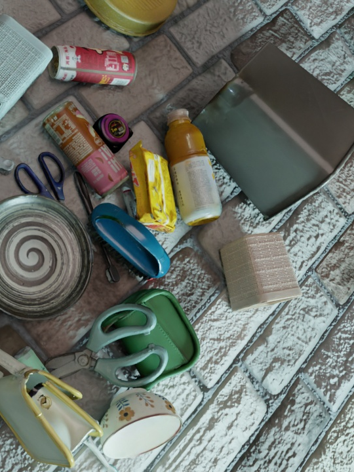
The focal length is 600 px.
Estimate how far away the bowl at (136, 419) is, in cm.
82.1
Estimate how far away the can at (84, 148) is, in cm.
90.5
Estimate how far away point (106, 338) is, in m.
0.818
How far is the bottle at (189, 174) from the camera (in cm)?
97.8
